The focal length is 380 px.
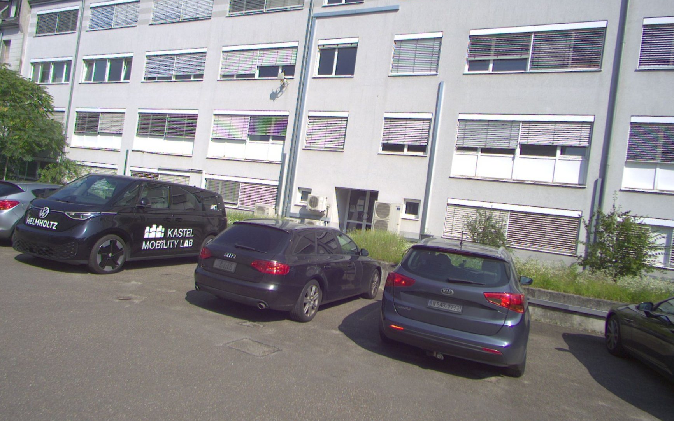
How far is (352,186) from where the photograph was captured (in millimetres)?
15882

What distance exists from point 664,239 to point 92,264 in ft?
50.7

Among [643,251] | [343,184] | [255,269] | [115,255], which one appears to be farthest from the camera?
[343,184]

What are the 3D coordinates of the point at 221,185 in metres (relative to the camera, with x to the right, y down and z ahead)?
(-5.63, -1.15, 18.55)

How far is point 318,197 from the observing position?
15.9 metres

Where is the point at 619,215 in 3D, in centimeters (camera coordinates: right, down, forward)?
(741, 15, 1033)

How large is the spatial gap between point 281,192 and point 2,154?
16842 millimetres

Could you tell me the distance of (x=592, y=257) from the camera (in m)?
10.7

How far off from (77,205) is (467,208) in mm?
12064

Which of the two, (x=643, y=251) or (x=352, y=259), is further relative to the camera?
(x=643, y=251)

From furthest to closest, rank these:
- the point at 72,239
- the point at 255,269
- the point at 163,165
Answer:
the point at 163,165
the point at 72,239
the point at 255,269

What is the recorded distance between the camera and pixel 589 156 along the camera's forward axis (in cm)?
1302

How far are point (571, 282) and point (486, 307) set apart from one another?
579 centimetres

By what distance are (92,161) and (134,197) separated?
633 inches

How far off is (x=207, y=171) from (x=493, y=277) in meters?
16.7

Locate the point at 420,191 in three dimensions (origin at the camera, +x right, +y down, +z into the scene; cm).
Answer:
(318, -71, 1486)

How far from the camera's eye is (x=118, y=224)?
7.08 metres

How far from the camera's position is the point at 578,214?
13.0 meters

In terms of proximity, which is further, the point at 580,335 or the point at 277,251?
the point at 580,335

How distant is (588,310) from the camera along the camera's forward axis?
791 centimetres

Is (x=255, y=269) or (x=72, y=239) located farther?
(x=72, y=239)

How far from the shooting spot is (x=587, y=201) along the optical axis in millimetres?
12855

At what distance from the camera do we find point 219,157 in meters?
18.7
